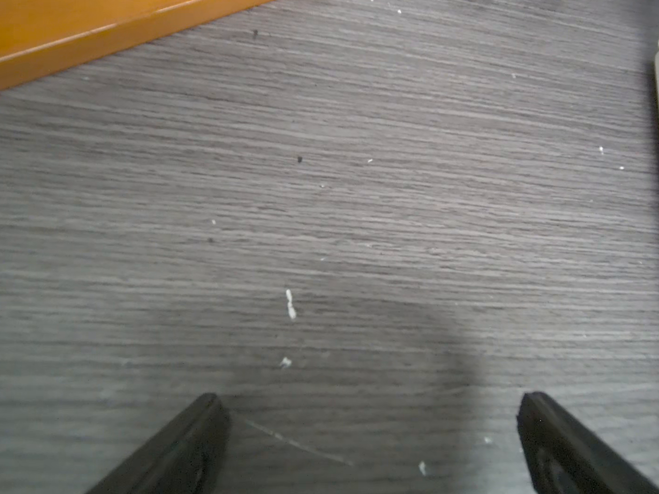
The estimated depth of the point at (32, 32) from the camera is 12.3 cm.
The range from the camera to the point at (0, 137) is 12.3 cm.
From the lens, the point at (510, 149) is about 13.2 cm away.
